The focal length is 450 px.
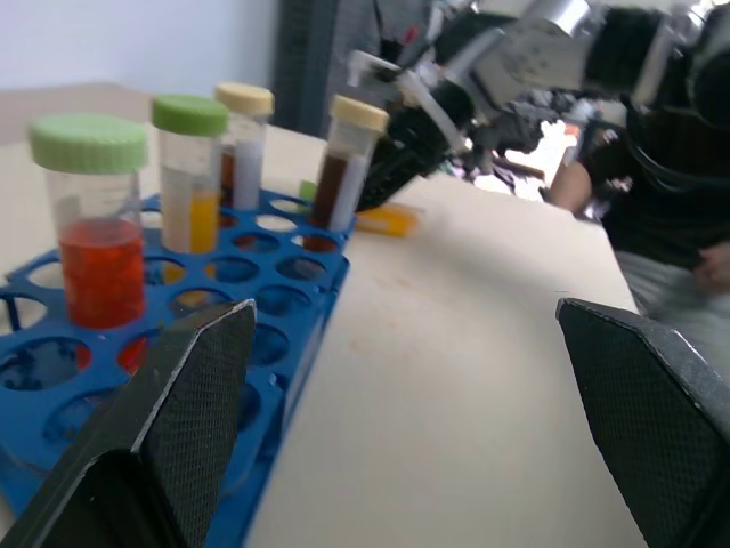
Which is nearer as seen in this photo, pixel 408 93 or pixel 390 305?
pixel 390 305

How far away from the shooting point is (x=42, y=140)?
14.0 cm

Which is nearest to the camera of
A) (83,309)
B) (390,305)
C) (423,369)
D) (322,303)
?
(83,309)

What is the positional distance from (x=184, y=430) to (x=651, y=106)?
37.3 cm

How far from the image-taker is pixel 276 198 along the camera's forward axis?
327 mm

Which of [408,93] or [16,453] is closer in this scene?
[16,453]

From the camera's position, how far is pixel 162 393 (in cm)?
6.2

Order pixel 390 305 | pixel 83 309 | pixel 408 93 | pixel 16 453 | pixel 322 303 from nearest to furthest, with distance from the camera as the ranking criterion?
pixel 16 453, pixel 83 309, pixel 322 303, pixel 390 305, pixel 408 93

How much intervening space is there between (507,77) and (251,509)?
1.126ft

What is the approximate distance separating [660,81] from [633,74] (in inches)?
0.71

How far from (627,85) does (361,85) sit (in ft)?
0.667

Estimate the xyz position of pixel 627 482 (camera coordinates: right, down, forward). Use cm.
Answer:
(4.4, 3.5, 7.4)

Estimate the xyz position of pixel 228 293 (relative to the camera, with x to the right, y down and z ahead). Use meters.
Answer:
(-0.064, 0.009, 0.211)

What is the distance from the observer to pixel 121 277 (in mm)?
170

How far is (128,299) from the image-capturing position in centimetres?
17.7

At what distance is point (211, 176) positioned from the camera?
0.731 ft

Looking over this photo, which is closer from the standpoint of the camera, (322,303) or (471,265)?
(322,303)

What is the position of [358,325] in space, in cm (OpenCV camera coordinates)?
(-0.4, 3.3, 28.5)

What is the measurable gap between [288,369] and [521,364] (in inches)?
6.59

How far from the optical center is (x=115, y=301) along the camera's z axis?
17.3 cm

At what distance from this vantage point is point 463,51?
36.9 cm

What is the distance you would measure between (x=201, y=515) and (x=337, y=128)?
241mm

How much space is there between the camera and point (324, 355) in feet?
0.831
